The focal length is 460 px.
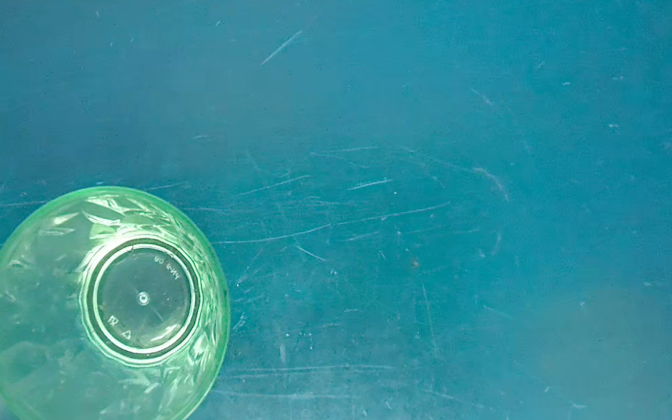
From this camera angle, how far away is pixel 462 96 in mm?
249

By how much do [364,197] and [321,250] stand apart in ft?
0.105

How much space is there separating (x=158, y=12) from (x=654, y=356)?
29.0cm

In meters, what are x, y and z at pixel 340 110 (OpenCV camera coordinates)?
(0.000, -0.045, 0.232)

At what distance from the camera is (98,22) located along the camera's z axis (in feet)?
0.669

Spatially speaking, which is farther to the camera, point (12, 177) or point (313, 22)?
point (313, 22)

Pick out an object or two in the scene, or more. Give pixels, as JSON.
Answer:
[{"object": "short green glass", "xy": [103, 319]}]

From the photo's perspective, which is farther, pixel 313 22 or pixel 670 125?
pixel 670 125

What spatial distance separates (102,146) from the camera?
0.200 m

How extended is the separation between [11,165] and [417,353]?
0.686 ft

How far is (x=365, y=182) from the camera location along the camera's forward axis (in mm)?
232

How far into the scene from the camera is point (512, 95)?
0.839 ft

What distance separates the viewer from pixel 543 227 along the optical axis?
0.833 feet

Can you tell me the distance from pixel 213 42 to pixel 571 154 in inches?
7.35

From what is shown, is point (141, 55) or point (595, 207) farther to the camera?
point (595, 207)

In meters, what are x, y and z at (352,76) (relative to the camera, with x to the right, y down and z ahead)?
(0.005, -0.061, 0.235)

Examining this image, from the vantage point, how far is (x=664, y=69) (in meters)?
0.278

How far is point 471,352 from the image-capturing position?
0.239 metres
